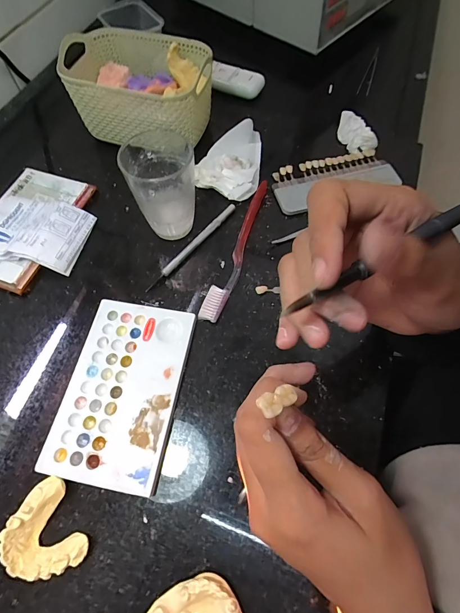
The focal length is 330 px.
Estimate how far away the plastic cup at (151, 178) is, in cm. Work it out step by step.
Edge pixels: (135, 135), (185, 236)
Physical size across the line of sight ≈ 11.6 cm
Size in pixels = √((185 − 135)² + (236 − 135)²) = 113 px
Distance from the camera = focal length × physical size ÷ size in pixels = 330 × 11.6 ÷ 113 = 33.9 cm
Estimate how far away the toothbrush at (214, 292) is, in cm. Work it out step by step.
Edge pixels: (267, 181), (200, 320)
Physical size across the line of sight ≈ 16.4 cm
Size in pixels = √((267 − 200)² + (320 − 181)²) = 154 px
Distance from the camera = focal length × physical size ÷ size in pixels = 330 × 16.4 ÷ 154 = 35.1 cm
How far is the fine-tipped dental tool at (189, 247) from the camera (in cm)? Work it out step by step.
Edge pixels: (146, 292), (235, 204)
Physical size across the line of sight ≈ 13.5 cm
Size in pixels = √((235 − 146)² + (292 − 204)²) = 125 px
Distance from the camera = focal length × physical size ÷ size in pixels = 330 × 13.5 ÷ 125 = 35.6 cm
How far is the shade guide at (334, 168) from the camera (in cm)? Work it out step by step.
Edge pixels: (274, 197), (389, 163)
Physical size across the line of sight ≈ 14.4 cm
Size in pixels = √((389 − 274)² + (197 − 163)²) = 120 px
Distance from the camera = focal length × physical size ÷ size in pixels = 330 × 14.4 ÷ 120 = 39.6 cm
